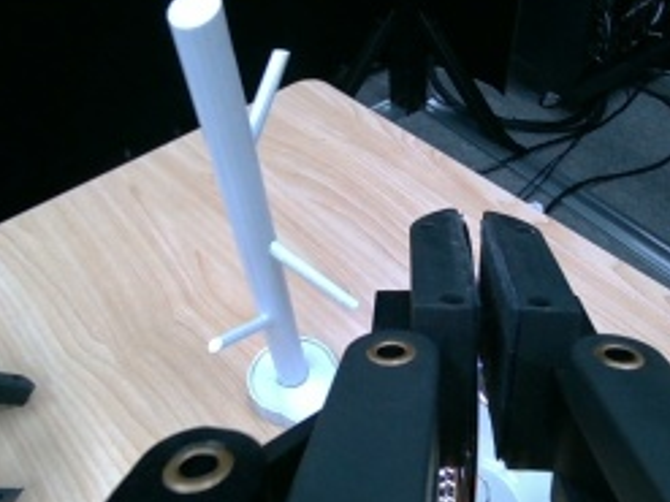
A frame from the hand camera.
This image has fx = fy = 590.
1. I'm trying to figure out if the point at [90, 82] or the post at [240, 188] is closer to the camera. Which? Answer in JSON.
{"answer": "post at [240, 188]"}
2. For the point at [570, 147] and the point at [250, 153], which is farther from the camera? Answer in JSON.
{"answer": "point at [570, 147]"}
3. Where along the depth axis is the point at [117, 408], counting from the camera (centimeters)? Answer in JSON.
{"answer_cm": 41.3}
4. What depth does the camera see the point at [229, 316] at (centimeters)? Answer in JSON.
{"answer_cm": 45.3}
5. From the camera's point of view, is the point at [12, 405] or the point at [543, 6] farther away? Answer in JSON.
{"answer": "point at [543, 6]"}
